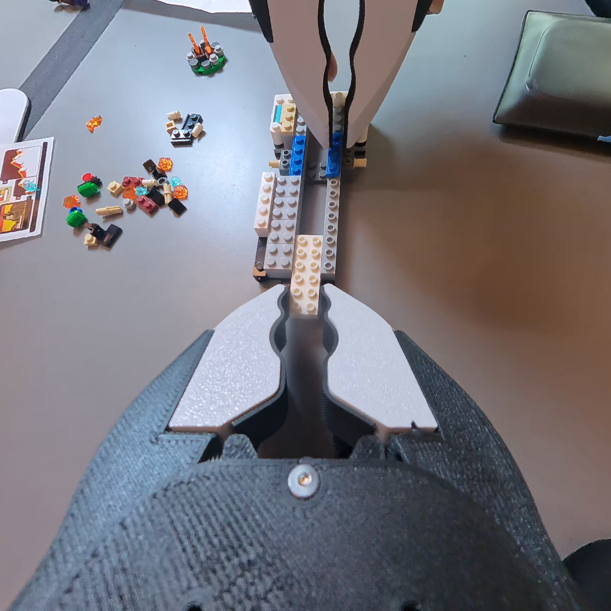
What's the depth of the small campfire build at [206, 56] in this frame? I need it in inches. Digits only.
=> 8.6
Find the distance between the long grey Lego model at [286, 228] and the small campfire build at [206, 56]. I need it in inches. Digits only.
=> 7.7
For this image, determine the depth of point [525, 168]. I need it in inches. Digits only.
=> 6.4
In terms of distance to the camera, which is greater: the long grey Lego model at [286, 228] or point [459, 140]?
=> point [459, 140]
Compute the depth of the sticker sheet at [19, 188] in camera coordinates. I need it in inches. Digits only.
=> 7.9
Please compute the straight-line distance between the tan two-stud-wide brick at [305, 264] and the sticker sheet at [19, 188]. I need it in inches. Digits only.
=> 9.5
